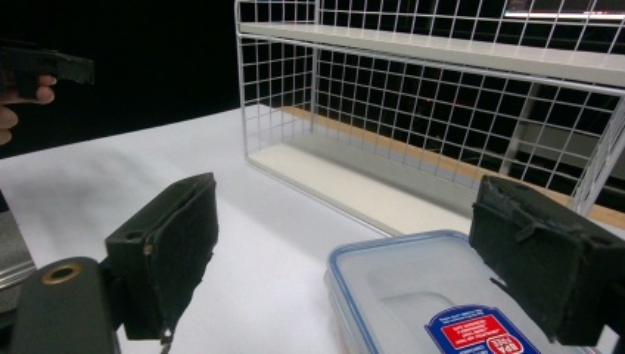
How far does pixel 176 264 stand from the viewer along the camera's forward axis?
6.9 cm

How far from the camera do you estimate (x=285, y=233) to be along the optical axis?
1.167 feet

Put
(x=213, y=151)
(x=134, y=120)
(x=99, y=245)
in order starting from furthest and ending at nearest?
(x=134, y=120)
(x=213, y=151)
(x=99, y=245)

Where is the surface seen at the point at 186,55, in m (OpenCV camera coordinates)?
(-0.309, -0.299, 0.786)

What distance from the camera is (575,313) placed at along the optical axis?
0.06m

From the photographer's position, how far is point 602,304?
62mm

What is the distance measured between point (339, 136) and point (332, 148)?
0.08 meters

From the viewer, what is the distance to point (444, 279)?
21.1cm

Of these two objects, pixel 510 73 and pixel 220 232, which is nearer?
pixel 510 73

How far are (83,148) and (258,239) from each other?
0.38 metres

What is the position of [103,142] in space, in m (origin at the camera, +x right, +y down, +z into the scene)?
(-0.354, -0.058, 0.542)

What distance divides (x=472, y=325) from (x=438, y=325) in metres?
0.02

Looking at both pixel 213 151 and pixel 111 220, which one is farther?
pixel 213 151

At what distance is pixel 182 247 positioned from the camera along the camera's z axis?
0.07 metres

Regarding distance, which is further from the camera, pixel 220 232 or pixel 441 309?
pixel 220 232

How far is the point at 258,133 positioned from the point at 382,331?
493mm

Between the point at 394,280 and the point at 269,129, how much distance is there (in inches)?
19.13

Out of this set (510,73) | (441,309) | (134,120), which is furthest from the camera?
(134,120)

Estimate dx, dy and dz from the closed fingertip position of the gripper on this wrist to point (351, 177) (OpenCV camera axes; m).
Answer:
(0.047, -0.005, 0.338)

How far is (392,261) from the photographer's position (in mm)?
225

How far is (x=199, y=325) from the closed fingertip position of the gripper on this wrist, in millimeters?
200

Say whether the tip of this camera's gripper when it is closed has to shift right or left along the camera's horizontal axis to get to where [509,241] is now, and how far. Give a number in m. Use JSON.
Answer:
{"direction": "right", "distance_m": 0.040}

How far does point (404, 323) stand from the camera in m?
0.18

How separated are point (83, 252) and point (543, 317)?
369mm

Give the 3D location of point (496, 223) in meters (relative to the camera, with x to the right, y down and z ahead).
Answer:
(0.048, 0.012, 0.084)

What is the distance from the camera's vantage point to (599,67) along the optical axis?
0.21m

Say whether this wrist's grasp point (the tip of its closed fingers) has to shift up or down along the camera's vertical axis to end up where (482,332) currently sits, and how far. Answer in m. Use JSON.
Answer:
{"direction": "down", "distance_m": 0.080}
